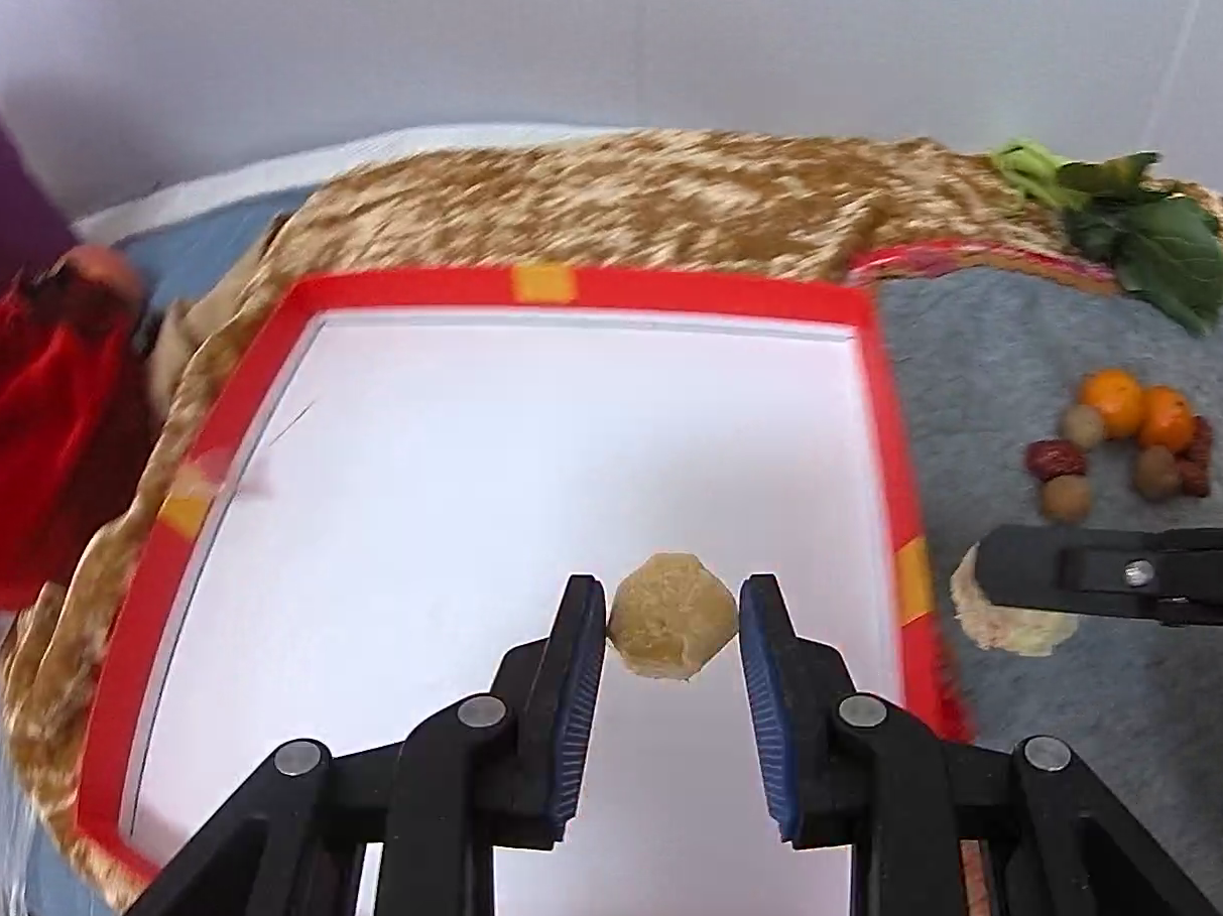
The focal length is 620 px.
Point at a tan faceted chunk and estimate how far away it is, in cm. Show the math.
Pixel: (671, 620)
Edge pixels: (627, 575), (709, 661)
Size in pixels = √((709 - 627)² + (661 - 575)²) = 119 px
Real size ≈ 2.4 cm
Depth = focal length × real size / size in pixels = 620 × 2.4 / 119 = 12.5 cm
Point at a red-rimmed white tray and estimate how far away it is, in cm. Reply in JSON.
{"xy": [591, 299], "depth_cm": 26.1}
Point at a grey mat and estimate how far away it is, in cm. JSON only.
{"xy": [1135, 680], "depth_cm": 17.3}
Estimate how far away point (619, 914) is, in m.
0.14
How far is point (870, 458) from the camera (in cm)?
22.7
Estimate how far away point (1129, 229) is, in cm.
26.2
